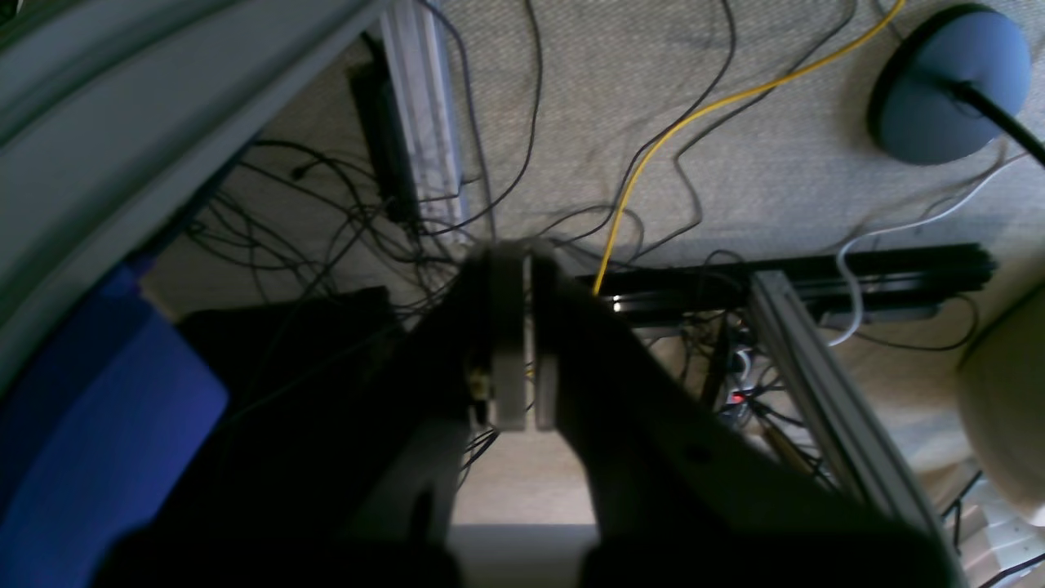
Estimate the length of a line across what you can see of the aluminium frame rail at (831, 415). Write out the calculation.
Actual size ≈ 7.8 cm
Edges: (809, 429), (862, 396)
Size in the image = √((862 - 809)² + (429 - 396)²) = 62 px
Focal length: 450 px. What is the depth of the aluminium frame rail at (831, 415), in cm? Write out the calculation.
Depth = focal length · actual size / size in the image = 450 · 7.8 / 62 = 56.6 cm
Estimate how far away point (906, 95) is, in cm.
56.5
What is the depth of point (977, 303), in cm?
85.7
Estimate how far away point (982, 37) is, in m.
0.52
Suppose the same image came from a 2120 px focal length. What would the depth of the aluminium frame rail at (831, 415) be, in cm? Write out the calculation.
Depth = focal length · actual size / size in the image = 2120 · 7.8 / 62 = 266.7 cm
